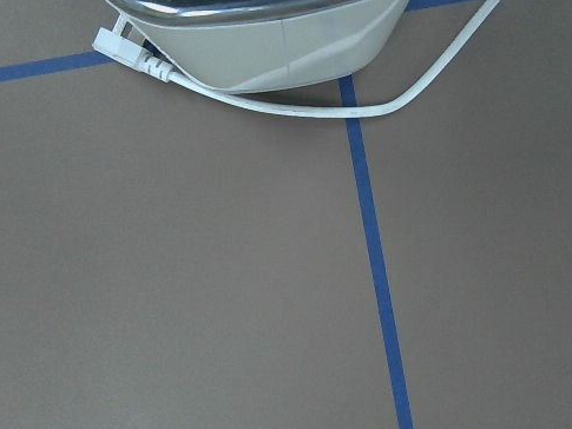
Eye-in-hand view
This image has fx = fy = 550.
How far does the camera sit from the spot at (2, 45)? 15.4 inches
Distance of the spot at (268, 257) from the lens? 15.4 inches
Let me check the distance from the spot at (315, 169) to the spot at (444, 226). 3.9 inches
